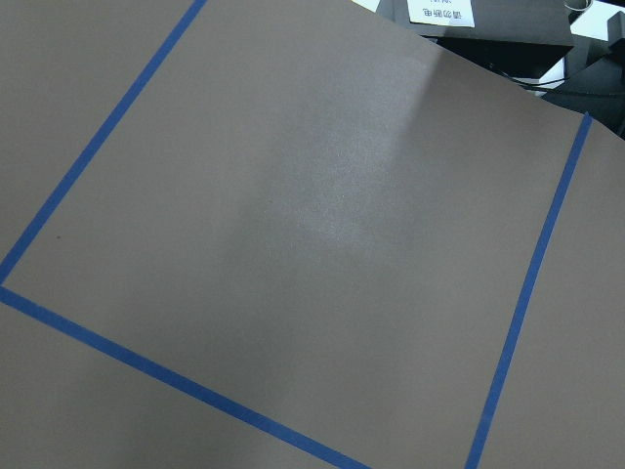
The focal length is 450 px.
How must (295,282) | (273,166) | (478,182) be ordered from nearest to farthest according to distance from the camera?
1. (295,282)
2. (273,166)
3. (478,182)

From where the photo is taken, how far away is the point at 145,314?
35.6cm

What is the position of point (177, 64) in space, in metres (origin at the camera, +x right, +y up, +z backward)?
(-0.126, 0.155, -0.417)

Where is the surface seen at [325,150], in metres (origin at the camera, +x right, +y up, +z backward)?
(0.012, 0.076, -0.417)

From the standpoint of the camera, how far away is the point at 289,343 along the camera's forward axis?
1.204 feet

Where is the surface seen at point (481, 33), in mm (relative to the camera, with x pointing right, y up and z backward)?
(198, 233, -527)

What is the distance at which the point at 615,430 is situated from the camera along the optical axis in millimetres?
388

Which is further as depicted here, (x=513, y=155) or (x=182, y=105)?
(x=513, y=155)

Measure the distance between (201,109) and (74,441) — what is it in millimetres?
285

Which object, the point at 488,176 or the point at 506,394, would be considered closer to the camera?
the point at 506,394

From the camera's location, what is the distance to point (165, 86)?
0.410 meters

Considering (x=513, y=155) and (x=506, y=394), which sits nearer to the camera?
(x=506, y=394)

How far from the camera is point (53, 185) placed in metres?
0.372

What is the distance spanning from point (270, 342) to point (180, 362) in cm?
7.1

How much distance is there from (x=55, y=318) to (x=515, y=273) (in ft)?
1.281

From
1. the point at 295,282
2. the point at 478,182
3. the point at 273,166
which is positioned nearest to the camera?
the point at 295,282

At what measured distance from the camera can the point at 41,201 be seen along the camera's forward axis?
0.367 metres

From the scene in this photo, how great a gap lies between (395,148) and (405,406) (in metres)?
0.231

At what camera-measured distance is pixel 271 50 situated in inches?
17.17

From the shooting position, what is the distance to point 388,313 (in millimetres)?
386

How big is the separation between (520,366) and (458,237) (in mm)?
123

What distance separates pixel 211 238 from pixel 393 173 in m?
0.176

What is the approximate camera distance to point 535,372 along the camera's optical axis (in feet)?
1.283
